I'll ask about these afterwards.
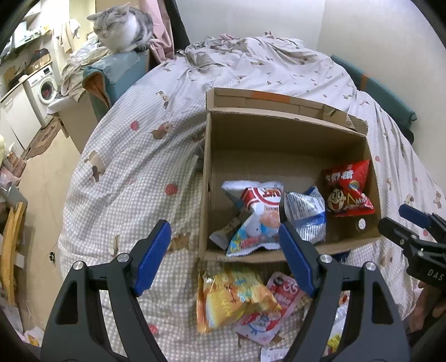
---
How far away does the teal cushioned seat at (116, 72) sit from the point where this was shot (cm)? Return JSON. {"answer_cm": 30.8}
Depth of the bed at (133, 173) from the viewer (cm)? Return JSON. {"answer_cm": 30.3}
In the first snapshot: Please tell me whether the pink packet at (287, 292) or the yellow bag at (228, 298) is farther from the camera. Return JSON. {"answer": "pink packet"}
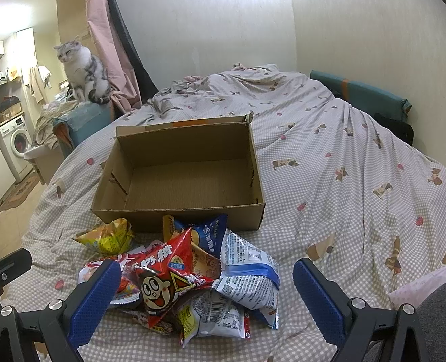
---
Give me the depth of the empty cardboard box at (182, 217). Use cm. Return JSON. {"answer_cm": 30.0}
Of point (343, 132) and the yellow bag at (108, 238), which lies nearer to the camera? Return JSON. {"answer": "yellow bag at (108, 238)"}
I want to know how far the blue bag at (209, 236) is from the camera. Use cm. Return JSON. {"answer_cm": 28.8}
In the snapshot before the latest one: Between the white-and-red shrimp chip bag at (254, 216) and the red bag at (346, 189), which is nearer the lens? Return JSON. {"answer": "white-and-red shrimp chip bag"}
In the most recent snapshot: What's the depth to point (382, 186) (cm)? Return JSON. {"answer_cm": 39.5}
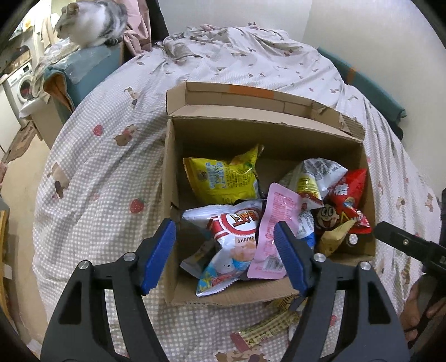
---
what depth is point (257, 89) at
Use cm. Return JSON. {"answer_cm": 31.6}
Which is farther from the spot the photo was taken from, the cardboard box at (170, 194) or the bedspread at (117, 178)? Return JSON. {"answer": "bedspread"}
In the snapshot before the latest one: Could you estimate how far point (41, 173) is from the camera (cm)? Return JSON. {"answer_cm": 77.8}
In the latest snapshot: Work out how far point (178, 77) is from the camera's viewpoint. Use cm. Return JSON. {"answer_cm": 50.5}
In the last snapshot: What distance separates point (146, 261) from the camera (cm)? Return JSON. {"answer_cm": 7.0}
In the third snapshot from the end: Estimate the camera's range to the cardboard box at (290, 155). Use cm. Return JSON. {"answer_cm": 31.3}
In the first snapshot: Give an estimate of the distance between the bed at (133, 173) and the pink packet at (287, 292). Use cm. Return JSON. {"answer_cm": 33.4}
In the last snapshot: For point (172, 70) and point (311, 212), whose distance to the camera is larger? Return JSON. {"answer": "point (172, 70)"}
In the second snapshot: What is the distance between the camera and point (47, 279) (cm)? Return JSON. {"answer_cm": 24.1}
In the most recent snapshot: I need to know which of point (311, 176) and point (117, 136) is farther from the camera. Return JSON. {"answer": "point (117, 136)"}
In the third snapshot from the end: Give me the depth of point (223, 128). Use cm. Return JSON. {"answer_cm": 24.6}
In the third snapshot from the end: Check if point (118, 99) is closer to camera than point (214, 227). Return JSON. {"answer": false}
